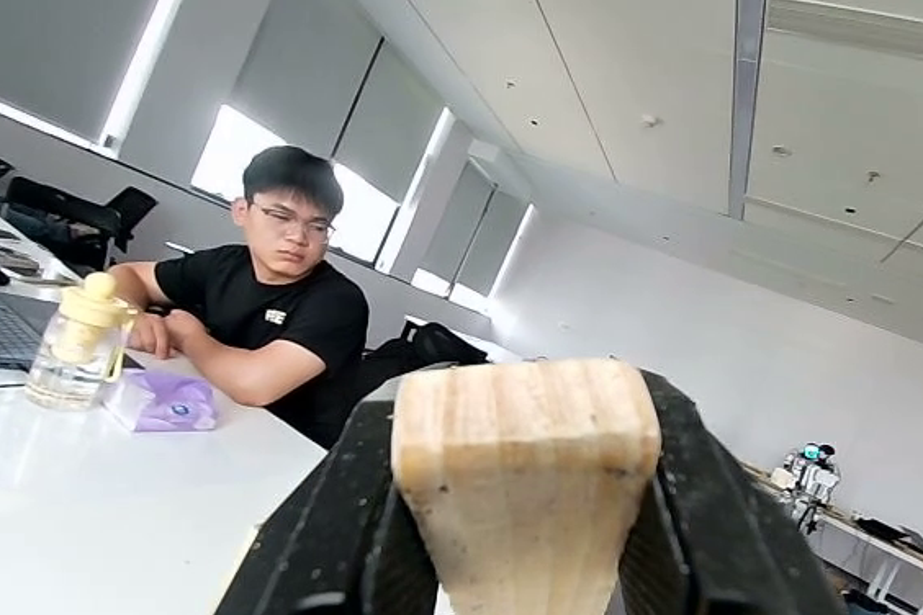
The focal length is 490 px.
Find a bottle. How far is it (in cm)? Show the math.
Location: (81, 344)
Edges: (62, 406), (112, 274)
Apparent size = sqrt((112 - 62)^2 + (406 - 274)^2) = 141 px
Actual size ≈ 18.5 cm
Distance from the camera = focal length * actual size / apparent size = 490 * 18.5 / 141 = 64.3 cm
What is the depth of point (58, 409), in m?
0.65
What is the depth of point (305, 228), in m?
0.98
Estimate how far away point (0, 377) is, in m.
0.66
